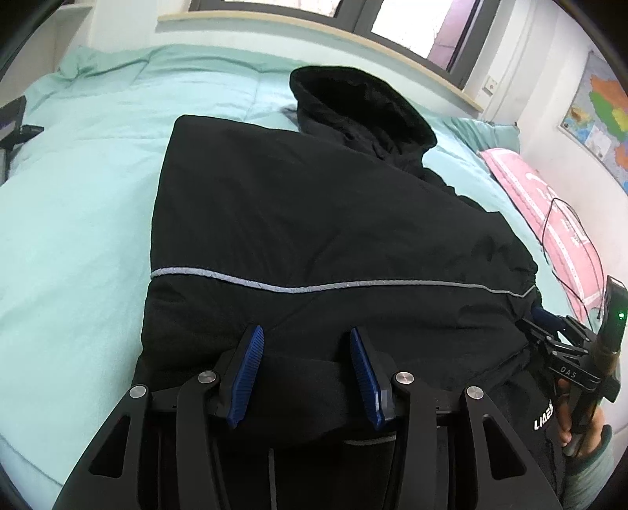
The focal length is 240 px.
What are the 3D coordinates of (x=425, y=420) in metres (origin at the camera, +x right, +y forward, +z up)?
(0.033, 0.053, -0.044)

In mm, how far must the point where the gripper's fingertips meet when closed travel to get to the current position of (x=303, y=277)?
29

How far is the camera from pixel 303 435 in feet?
0.297

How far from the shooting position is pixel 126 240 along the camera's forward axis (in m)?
0.126

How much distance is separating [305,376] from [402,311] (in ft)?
0.230

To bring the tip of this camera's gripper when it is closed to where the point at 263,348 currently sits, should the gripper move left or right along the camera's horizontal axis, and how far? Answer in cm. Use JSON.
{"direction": "left", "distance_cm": 2.1}

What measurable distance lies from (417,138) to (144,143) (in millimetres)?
442

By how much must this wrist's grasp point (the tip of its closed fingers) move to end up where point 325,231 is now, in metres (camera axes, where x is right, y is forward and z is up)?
(0.010, 0.017, 0.057)

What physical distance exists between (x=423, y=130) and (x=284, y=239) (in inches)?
15.64

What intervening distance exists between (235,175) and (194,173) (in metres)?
0.027

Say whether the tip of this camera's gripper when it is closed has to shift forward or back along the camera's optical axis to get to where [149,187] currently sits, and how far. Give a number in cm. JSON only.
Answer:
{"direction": "forward", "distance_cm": 3.2}

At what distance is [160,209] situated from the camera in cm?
12.1

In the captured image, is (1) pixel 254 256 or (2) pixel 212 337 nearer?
(2) pixel 212 337

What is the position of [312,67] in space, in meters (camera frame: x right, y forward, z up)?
(0.006, 0.296, 0.325)

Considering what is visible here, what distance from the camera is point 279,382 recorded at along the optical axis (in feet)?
0.331

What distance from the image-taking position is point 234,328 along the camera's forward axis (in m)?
0.110

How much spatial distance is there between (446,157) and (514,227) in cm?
27.1

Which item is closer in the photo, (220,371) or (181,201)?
(220,371)

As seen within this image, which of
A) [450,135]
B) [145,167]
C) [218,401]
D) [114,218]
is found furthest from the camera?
[450,135]

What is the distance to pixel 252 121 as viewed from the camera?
1.031ft

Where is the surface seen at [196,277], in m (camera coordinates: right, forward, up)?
(-0.056, 0.112, -0.005)

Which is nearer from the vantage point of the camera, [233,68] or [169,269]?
[169,269]

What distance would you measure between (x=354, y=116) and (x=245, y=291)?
0.413 meters

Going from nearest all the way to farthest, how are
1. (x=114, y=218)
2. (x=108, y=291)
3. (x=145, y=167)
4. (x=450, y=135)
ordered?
(x=108, y=291) → (x=114, y=218) → (x=145, y=167) → (x=450, y=135)

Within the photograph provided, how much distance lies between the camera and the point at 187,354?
9.5cm

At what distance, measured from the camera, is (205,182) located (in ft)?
0.449

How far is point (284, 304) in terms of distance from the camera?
123 mm
